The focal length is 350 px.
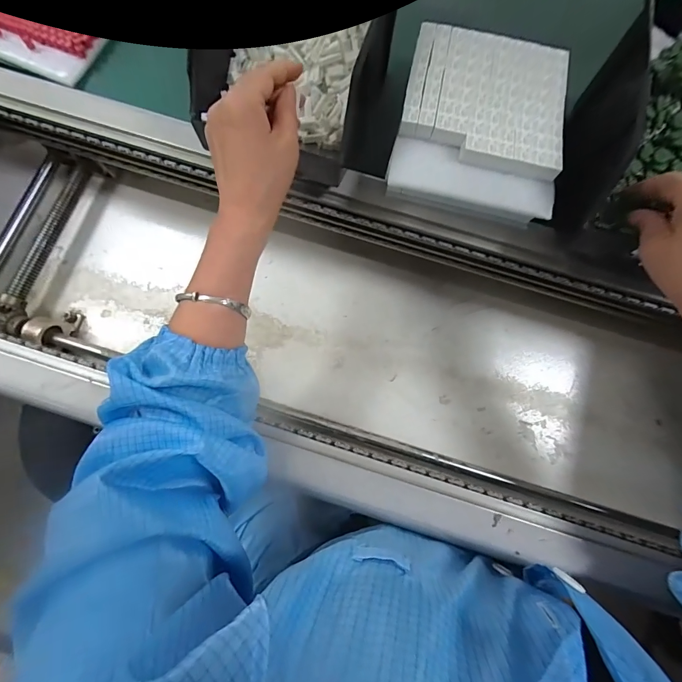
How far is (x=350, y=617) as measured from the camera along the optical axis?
0.625 ft

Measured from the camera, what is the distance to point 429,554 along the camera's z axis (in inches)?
11.33

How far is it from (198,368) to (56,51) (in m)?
0.43

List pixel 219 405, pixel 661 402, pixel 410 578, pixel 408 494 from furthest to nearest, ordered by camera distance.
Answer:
pixel 661 402 > pixel 408 494 > pixel 219 405 > pixel 410 578

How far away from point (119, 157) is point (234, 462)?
0.39m

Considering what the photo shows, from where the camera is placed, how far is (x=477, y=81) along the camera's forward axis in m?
0.35

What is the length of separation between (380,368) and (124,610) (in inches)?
13.39

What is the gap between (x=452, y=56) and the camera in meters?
0.35

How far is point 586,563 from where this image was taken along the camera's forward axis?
312 mm

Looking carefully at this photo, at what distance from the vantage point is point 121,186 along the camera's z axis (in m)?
0.51

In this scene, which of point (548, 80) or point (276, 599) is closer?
point (276, 599)

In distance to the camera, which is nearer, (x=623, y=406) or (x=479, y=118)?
(x=479, y=118)

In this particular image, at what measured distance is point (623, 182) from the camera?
13.60 inches

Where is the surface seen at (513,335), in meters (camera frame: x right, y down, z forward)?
(0.232, -0.007, 0.473)

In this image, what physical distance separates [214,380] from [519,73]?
1.357ft

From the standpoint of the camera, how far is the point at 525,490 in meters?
0.40

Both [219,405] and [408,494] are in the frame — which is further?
[408,494]

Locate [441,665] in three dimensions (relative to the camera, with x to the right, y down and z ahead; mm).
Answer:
(50, 162, 175)

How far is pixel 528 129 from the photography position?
33.5 cm

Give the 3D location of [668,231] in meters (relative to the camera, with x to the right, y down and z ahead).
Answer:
(0.257, -0.086, 0.276)

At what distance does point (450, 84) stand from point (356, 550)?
42.0 centimetres

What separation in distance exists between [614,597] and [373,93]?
1.799 feet

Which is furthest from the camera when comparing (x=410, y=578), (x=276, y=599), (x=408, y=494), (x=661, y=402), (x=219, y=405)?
(x=661, y=402)
